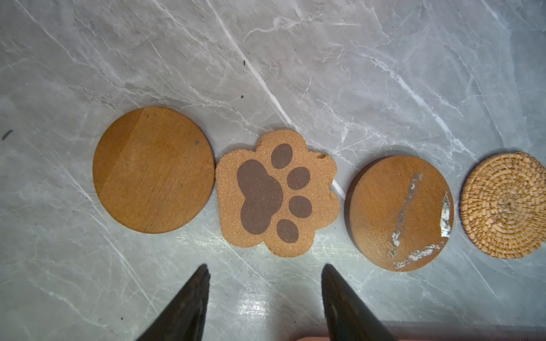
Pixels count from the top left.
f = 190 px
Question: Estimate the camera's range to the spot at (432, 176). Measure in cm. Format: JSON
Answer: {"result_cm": 19.2}

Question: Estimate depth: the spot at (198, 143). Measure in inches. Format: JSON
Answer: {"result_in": 7.0}

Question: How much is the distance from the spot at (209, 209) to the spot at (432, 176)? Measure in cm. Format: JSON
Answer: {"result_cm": 22.6}

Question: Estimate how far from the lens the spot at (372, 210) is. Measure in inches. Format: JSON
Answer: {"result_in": 7.4}

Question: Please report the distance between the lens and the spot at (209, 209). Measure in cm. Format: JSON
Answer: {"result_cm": 19.3}

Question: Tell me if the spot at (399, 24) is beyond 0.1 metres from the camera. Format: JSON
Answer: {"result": true}

